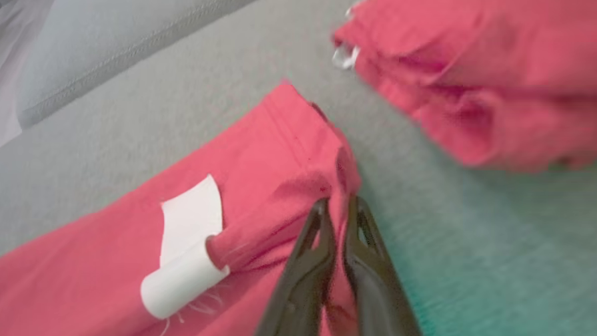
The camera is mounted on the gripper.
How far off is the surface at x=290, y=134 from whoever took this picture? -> 15.5 centimetres, roughly.
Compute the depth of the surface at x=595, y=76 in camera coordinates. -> The camera is 8.4 centimetres from the surface at x=595, y=76.
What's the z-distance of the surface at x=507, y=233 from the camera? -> It's about 11.3 centimetres away.
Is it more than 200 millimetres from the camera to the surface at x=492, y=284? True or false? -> False.
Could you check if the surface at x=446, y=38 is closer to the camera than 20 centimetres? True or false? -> True.
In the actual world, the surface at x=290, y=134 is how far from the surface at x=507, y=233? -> It's about 10.0 centimetres.
